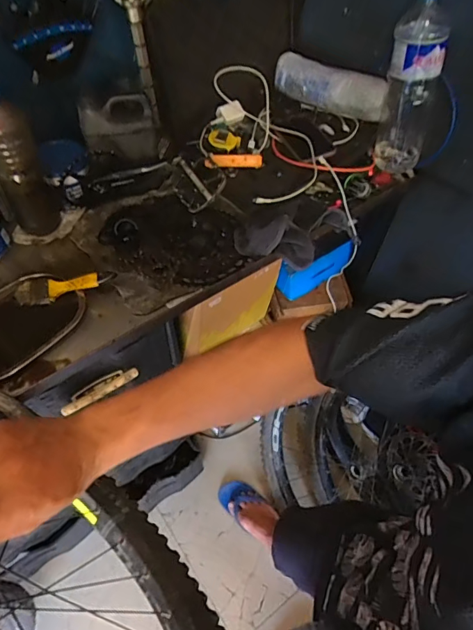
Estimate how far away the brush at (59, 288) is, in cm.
71.8
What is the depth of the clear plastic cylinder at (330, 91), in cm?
90.8
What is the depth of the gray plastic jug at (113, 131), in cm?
80.8
